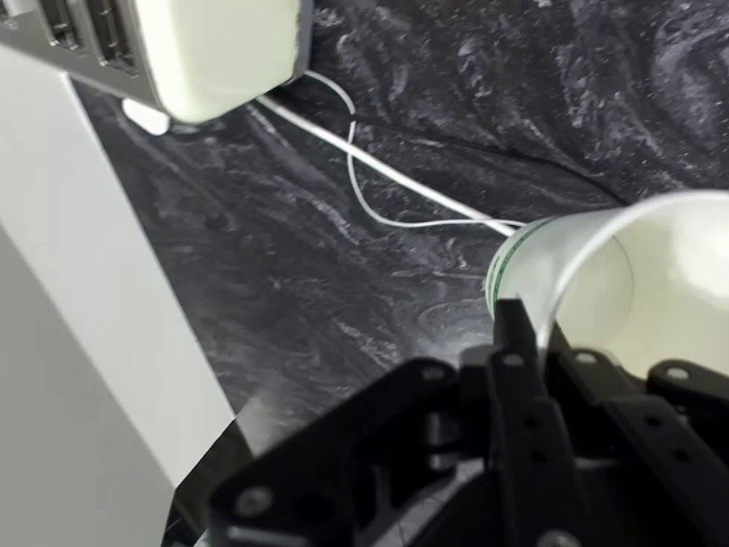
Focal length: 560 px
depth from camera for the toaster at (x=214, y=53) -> approx. 436 mm
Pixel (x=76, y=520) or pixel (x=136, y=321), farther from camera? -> pixel (x=136, y=321)
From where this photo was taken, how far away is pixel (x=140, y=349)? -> approx. 1010 mm
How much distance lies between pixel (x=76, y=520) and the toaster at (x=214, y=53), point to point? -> approx. 684 mm
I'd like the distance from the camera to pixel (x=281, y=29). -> approx. 486 mm
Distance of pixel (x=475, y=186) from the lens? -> approx. 546 mm
